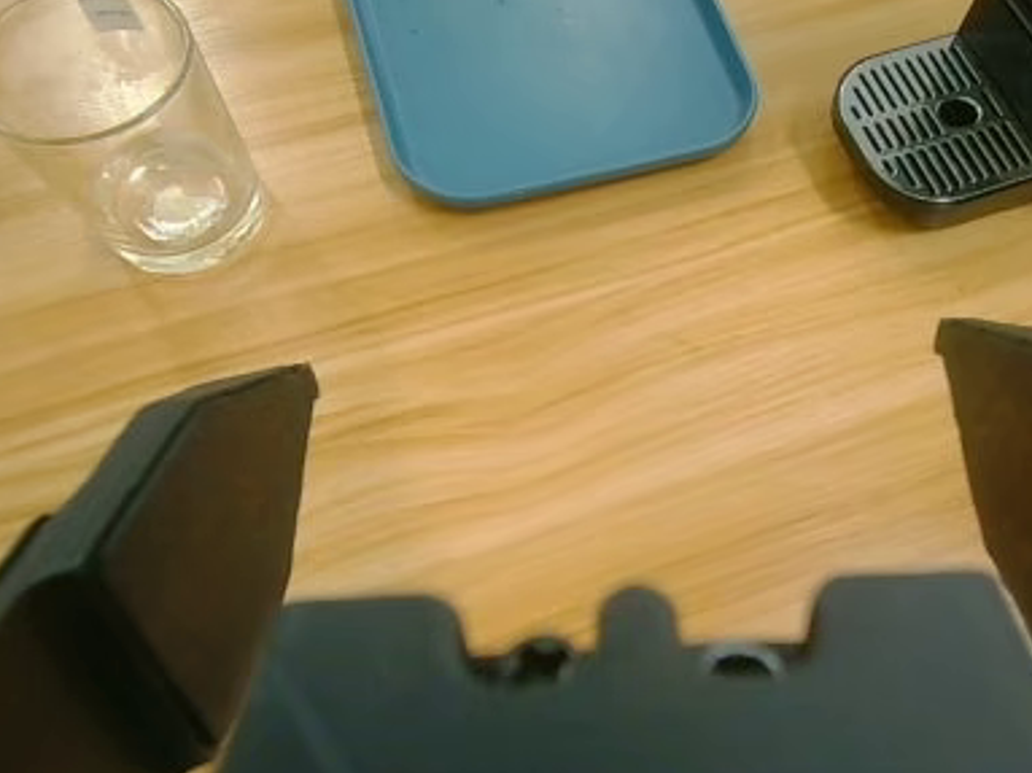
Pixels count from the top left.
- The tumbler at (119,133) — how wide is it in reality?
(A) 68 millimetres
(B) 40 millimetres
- (A) 68 millimetres
